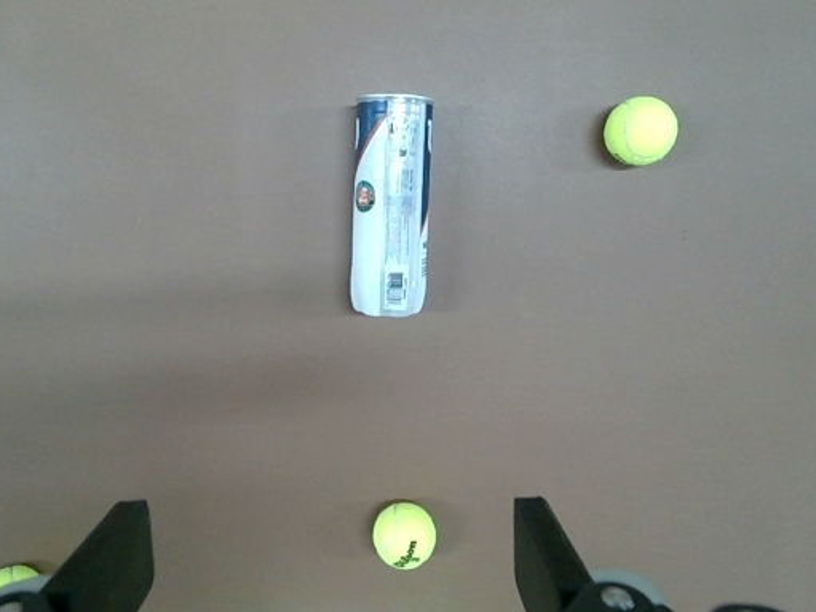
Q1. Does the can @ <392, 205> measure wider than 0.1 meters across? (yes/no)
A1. no

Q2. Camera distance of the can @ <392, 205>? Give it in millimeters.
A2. 585

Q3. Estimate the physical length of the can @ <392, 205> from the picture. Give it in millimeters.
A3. 211

